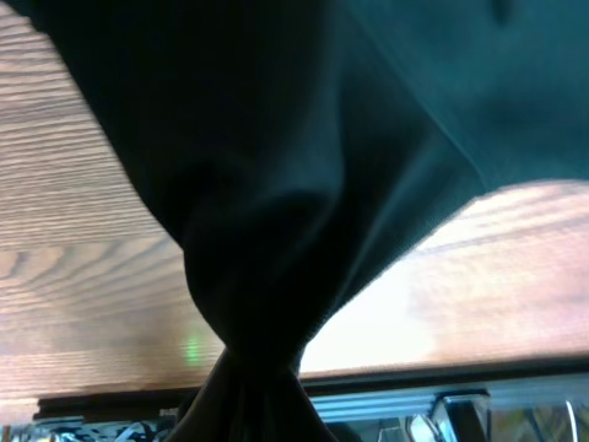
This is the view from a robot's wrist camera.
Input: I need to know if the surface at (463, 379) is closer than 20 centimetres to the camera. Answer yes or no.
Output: no
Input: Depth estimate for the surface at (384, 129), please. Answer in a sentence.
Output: The surface at (384, 129) sits about 19.6 centimetres away.
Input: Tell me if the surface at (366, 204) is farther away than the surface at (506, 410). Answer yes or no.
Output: no
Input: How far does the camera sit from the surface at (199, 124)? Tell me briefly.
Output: Approximately 18.3 centimetres.
